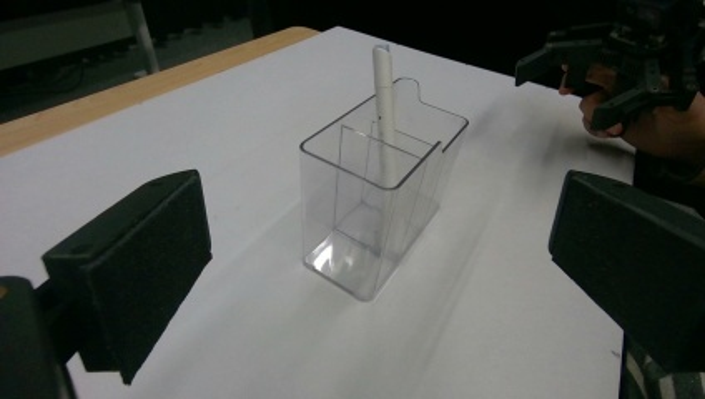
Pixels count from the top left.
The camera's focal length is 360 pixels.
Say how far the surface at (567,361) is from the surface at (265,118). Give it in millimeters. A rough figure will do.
Roughly 366mm.
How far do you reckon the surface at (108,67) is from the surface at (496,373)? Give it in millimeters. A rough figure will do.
Roughly 2325mm.
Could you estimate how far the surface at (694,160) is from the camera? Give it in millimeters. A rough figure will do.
Roughly 366mm.
